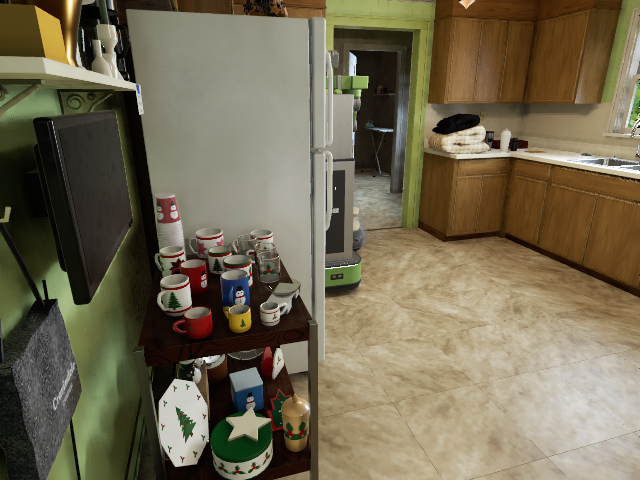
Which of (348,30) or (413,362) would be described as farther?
(348,30)

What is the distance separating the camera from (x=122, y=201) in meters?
1.149

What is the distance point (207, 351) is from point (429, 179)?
3.663 meters

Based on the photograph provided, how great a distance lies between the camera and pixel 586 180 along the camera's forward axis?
10.557 feet

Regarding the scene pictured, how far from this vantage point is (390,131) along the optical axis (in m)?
7.252

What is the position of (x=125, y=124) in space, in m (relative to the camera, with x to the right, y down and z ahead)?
(-1.052, -0.625, 2.171)

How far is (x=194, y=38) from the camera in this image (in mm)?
1504

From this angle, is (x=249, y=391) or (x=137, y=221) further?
(x=137, y=221)

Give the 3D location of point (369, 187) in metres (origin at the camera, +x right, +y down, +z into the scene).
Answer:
(0.832, -0.882, 6.747)

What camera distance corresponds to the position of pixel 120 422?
1484 millimetres

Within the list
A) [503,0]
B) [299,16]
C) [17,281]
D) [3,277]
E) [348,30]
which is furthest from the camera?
[348,30]

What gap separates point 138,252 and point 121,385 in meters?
0.836

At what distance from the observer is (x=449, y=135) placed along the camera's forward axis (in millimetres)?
3803

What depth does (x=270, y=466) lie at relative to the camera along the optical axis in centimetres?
126.3

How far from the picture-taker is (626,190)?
292.0cm

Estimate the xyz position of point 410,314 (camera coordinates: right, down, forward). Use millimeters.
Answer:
(618, 509, 2742)

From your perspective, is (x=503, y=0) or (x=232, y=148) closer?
(x=232, y=148)

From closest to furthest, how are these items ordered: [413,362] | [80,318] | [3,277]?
[3,277], [80,318], [413,362]

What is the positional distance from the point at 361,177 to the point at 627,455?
20.805 ft

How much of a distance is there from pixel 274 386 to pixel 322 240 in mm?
687

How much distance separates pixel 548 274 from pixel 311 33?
2.846 meters

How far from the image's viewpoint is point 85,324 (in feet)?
3.937

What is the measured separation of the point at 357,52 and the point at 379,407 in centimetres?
745.3
